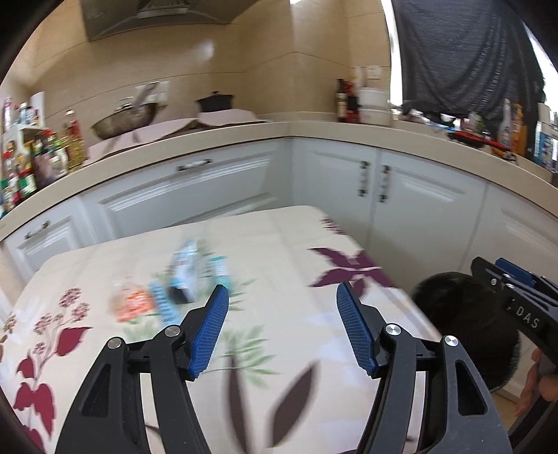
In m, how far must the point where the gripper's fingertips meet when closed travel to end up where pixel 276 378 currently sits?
0.096

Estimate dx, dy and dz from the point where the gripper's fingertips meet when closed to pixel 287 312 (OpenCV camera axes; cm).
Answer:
(0.7, 5.1, 9.4)

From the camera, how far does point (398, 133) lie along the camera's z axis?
46.5cm

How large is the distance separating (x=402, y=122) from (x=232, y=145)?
2.804 feet

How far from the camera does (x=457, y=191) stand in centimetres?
40.8

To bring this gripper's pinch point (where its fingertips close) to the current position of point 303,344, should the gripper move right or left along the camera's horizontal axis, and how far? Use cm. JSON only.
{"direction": "right", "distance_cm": 2.2}

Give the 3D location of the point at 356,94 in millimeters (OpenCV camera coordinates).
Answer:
(380, -708, 864)

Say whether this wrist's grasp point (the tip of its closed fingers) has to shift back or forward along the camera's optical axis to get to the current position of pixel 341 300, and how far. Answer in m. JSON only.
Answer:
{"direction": "back", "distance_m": 0.019}

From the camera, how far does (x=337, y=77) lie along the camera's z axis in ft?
2.965

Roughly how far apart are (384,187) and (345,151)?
0.179 m

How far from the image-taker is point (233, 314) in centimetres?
22.5

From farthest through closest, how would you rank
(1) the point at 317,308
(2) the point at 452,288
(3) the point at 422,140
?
(3) the point at 422,140, (2) the point at 452,288, (1) the point at 317,308

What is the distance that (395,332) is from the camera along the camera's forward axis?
7.0 centimetres

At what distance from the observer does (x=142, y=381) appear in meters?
0.138

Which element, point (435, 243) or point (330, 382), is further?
point (435, 243)

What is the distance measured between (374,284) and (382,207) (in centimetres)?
44.8

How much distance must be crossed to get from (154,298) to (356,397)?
0.257 metres

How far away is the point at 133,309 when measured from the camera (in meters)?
0.212

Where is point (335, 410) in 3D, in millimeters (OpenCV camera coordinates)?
(44, 143, 126)

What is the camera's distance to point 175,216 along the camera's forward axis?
654 mm

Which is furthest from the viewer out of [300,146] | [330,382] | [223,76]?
[223,76]

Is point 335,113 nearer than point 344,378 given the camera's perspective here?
No

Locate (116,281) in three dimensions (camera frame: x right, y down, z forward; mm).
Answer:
(-269, 76, 266)

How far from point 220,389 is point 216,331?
4.17 inches

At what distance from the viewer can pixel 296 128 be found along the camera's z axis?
0.759m

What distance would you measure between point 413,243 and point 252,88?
1.155 meters

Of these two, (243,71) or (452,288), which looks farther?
(243,71)
